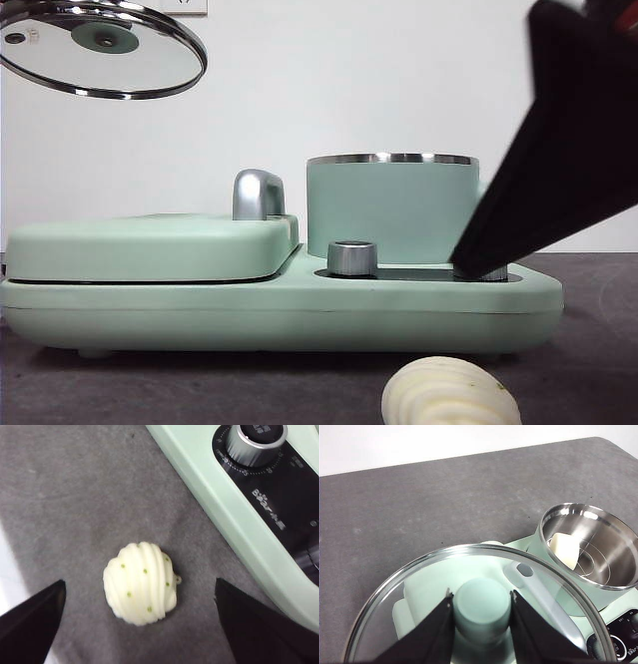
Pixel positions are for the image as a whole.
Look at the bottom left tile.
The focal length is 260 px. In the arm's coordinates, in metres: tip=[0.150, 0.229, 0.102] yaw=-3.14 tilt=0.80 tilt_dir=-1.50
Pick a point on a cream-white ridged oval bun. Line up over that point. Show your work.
Cream-white ridged oval bun: at (141, 583)
Where the gripper would land: (145, 600)
Gap right in the image ≈ -0.003 m
Gap up in the image ≈ 0.010 m
Image right, in the arm's axes = (cos(yaw), sin(yaw)) = (cos(-3.14), sin(-3.14)) = (-1.000, -0.002)
Image up, in the arm's axes = (-sin(yaw), cos(yaw)) = (0.002, -1.000)
Move = gap right × image right + gap up × image up = -0.003 × (-1.000, -0.002) + 0.010 × (0.002, -1.000) = (0.003, -0.010) m
Target = tip + move = (0.150, 0.229) + (0.003, -0.010) = (0.153, 0.219) m
Distance to move = √(0.003² + (-0.010)²) = 0.010 m
Lined up already (within 0.02 m)? 0.010 < 0.02, so yes
